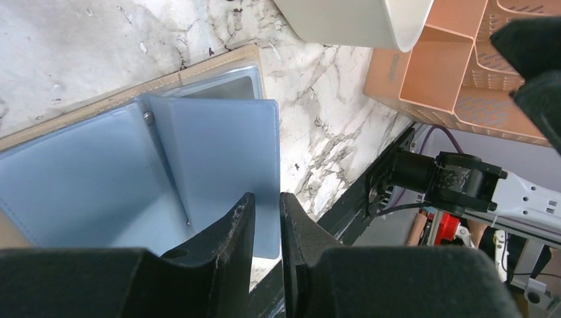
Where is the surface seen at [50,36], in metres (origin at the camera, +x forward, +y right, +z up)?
(0.106, -0.087, 0.047)

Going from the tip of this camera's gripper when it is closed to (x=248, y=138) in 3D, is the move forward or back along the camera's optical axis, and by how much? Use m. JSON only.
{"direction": "back", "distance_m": 0.018}

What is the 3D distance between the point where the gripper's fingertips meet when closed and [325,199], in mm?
198

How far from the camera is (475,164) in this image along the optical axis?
1.314 ft

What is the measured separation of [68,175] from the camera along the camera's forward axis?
112 millimetres

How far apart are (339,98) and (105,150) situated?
229mm

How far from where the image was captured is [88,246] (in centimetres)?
12.6

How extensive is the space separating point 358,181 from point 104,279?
1.290 feet

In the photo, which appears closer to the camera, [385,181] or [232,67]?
[232,67]

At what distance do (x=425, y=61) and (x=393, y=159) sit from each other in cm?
17.5

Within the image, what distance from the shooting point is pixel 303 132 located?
0.260 meters

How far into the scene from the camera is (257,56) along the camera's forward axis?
190 mm

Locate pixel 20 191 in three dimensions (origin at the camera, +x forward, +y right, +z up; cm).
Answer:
(10.1, -9.4, -1.0)

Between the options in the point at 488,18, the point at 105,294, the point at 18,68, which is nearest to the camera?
the point at 105,294

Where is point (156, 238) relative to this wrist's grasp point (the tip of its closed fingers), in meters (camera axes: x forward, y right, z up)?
(0.007, -0.062, -0.023)

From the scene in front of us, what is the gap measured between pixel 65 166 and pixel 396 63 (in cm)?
31.0

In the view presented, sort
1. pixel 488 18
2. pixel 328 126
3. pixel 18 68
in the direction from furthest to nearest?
pixel 488 18, pixel 328 126, pixel 18 68

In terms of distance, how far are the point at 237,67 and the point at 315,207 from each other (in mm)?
192

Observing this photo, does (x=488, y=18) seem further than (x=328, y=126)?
Yes

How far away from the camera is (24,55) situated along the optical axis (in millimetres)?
102

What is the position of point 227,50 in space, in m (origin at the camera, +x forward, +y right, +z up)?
(0.171, -0.033, 0.067)

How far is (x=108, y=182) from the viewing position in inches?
4.97

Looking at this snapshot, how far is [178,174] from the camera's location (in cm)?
15.1

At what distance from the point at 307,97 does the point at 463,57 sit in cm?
20.7

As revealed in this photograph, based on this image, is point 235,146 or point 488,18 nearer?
point 235,146

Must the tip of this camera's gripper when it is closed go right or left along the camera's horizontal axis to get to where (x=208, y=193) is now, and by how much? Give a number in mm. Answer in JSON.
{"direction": "left", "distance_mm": 32}

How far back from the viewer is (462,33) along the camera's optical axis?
323 millimetres
